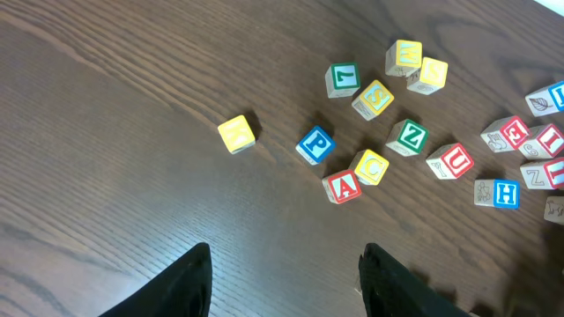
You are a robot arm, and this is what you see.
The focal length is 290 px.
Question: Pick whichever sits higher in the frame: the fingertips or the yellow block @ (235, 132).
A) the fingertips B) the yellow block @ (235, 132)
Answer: B

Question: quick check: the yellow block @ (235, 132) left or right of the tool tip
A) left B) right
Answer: A

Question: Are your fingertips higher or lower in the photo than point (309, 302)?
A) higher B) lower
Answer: A

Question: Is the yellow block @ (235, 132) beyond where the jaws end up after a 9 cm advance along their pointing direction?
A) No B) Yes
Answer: B

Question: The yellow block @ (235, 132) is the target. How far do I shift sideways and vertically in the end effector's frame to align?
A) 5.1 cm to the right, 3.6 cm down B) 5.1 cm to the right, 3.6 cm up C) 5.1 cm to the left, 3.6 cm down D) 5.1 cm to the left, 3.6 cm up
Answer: C

